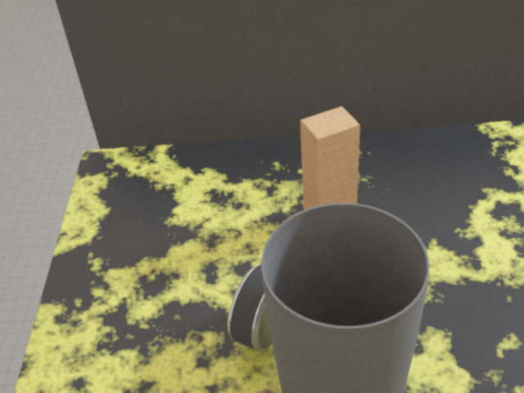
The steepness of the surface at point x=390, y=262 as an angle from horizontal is 88°.
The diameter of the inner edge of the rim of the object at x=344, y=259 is 13.4cm.
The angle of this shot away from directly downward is 48°.
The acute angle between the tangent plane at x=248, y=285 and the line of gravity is 78°.
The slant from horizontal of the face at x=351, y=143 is 90°.
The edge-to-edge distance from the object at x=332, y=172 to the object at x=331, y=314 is 13.1cm.
